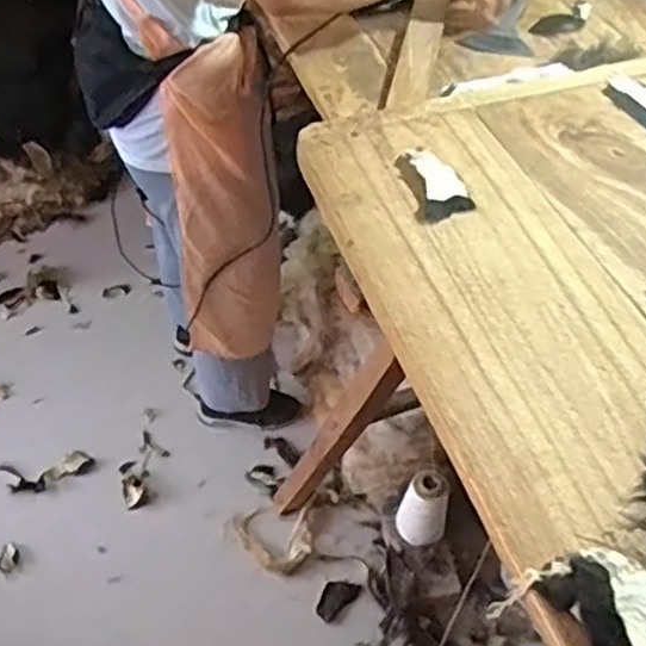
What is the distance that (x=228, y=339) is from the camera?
1516 millimetres

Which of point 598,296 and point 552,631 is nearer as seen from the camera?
point 552,631

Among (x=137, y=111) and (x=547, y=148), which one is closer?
(x=547, y=148)

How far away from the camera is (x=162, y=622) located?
1433mm

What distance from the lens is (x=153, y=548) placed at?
5.010 ft

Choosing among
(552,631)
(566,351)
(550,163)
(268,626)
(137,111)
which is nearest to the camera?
(552,631)

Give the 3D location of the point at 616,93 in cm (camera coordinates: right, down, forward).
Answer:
(31.3, -24.7, 86.1)

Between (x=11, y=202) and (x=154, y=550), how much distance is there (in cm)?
116.7

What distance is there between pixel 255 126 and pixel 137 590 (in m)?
0.921

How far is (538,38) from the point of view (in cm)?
102.1

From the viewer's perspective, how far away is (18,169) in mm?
2161

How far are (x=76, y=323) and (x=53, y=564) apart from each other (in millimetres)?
683

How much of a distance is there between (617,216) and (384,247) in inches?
8.69

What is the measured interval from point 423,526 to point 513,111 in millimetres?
867

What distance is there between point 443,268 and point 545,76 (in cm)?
35.4

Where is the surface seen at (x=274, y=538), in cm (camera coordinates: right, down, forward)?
(-10.0, 43.7, 153.8)

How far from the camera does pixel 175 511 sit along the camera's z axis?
62.48 inches

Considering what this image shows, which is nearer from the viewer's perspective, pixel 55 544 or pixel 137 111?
pixel 137 111

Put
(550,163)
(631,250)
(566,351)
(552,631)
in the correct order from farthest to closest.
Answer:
(550,163) → (631,250) → (566,351) → (552,631)

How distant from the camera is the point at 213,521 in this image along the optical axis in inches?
61.83

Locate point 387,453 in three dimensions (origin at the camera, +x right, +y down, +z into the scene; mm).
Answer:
(125, 259, 1525)

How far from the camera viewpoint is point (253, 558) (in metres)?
1.515

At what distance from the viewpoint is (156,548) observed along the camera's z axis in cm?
152.6
